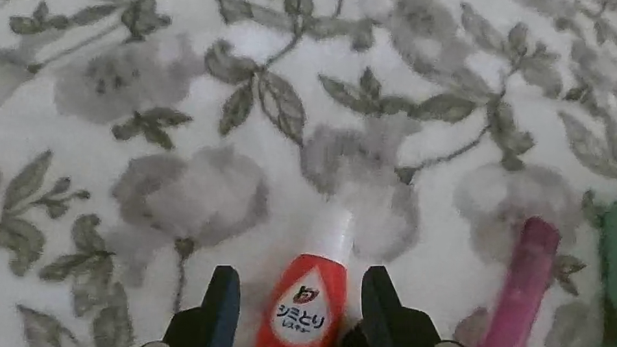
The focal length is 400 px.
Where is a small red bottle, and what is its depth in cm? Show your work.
Location: (307, 297)
Edges: (272, 289), (343, 313)
Span in the image = sqrt((343 - 272)^2 + (313 - 289)^2) = 75 px
Real span ≈ 2.7 cm
Depth = focal length * real span / span in the image = 400 * 2.7 / 75 = 14.4 cm
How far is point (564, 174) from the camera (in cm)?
18.6
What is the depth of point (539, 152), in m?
0.19
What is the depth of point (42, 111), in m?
0.17
